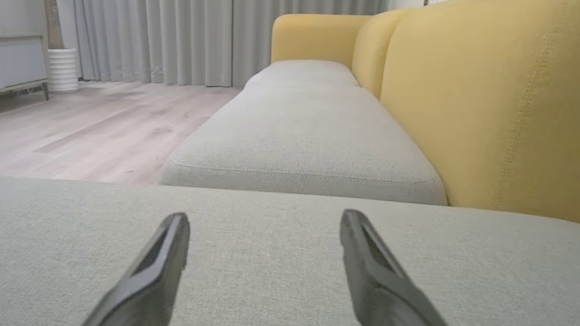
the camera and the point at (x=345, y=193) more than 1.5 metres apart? no
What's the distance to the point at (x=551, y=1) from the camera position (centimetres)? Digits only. 57.7
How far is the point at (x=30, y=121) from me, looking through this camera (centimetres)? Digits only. 226.6
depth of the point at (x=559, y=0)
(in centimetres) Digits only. 56.9
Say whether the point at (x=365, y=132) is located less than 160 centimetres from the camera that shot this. yes
